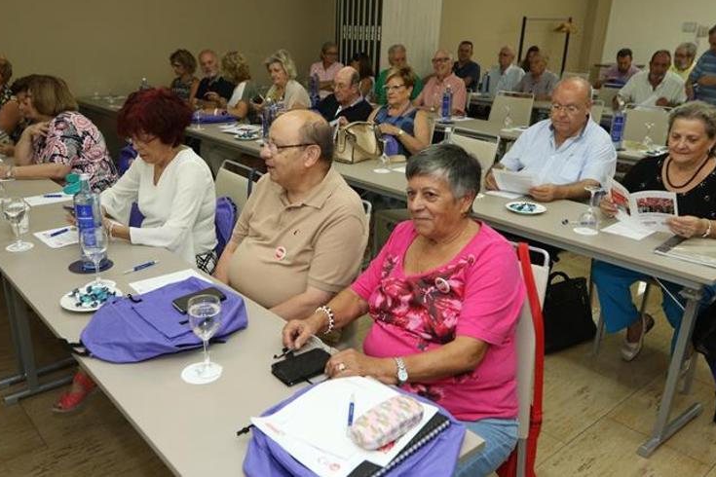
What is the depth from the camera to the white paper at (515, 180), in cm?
315.8
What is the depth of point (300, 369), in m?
1.48
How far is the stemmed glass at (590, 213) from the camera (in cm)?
262.3
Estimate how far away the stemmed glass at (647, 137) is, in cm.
467.6
